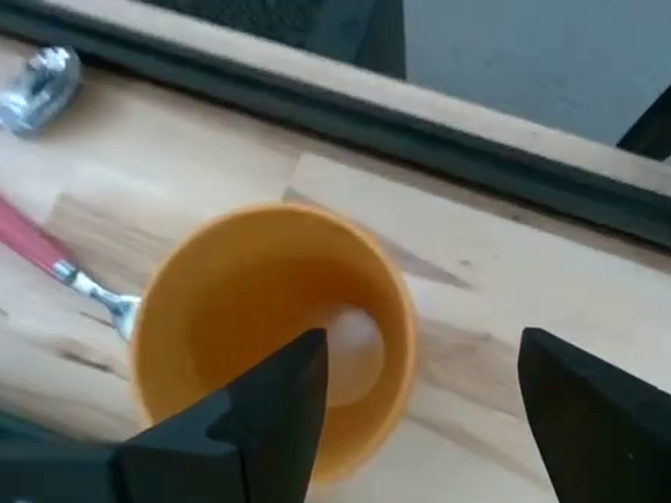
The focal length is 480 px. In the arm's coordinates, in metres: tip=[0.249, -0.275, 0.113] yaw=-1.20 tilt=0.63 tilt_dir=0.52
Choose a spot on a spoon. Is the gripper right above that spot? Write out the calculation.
Spoon: at (39, 93)
Spot straight below the gripper: (427, 372)
Offset right in the picture ≈ -0.196 m
Offset up in the picture ≈ 0.141 m
Picture right, in the arm's axes = (cos(yaw), sin(yaw)) = (cos(-1.20), sin(-1.20)) = (0.362, -0.932)
Picture up, in the arm's axes = (-sin(yaw), cos(yaw)) = (0.932, 0.362)
Move = offset right · picture right + offset up · picture up = -0.196 · (0.362, -0.932) + 0.141 · (0.932, 0.362) = (0.060, 0.234) m
Target = tip + move = (0.249, -0.275) + (0.060, 0.234) = (0.309, -0.041) m
Distance to move = √(0.060² + 0.234²) = 0.242 m
Lined up (within 0.02 m)? 0.242 ≥ 0.02, so no
